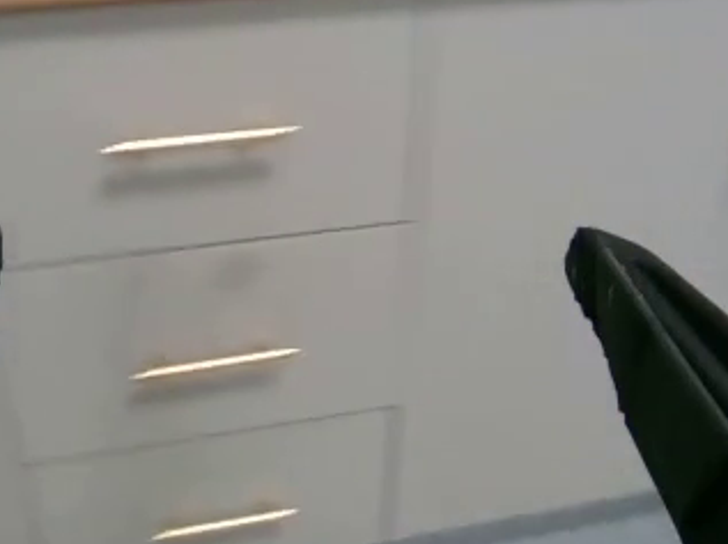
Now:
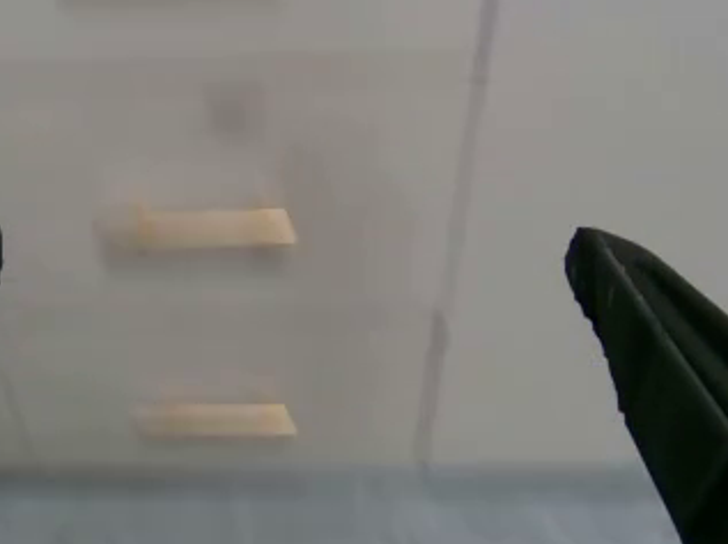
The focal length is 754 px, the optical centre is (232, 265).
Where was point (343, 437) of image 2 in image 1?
[325, 523]
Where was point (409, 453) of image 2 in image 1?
[378, 526]
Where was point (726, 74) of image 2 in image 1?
[564, 208]
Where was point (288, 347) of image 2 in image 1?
[280, 452]
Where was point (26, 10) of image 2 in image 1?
[77, 212]
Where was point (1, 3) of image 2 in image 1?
[57, 209]
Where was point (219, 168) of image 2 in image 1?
[226, 315]
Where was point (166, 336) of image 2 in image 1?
[179, 460]
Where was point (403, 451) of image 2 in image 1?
[373, 525]
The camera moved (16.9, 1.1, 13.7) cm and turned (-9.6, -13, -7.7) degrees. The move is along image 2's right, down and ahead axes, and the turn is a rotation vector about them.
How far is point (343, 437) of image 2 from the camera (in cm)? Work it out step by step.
Match in image 1: (325, 523)
Lens distortion: small
Without the rotation = (325, 523) rotated by (9.6, 13, 7.7) degrees = (470, 419)
Parallax in x = 470 - 343 = 127 px
Pixels from centre = 470 - 232 = 238 px
Depth = (focal length * move right - pixels from centre * move ahead) / parallax = (754 * 16.9 - 238 * 13.7) / 127 = (12742.6 - 3260.6) / 127 = 9482 / 127 = 74.7 cm
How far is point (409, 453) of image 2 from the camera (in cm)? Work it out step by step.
Match in image 1: (378, 526)
Lens distortion: small
Without the rotation = (378, 526) rotated by (9.6, 13, 7.7) degrees = (525, 432)
Parallax in x = 525 - 409 = 116 px
Pixels from centre = 525 - 232 = 293 px
Depth = (focal length * move right - pixels from centre * move ahead) / parallax = (754 * 16.9 - 293 * 13.7) / 116 = (12742.6 - 4014.1) / 116 = 8728.5 / 116 = 75.2 cm
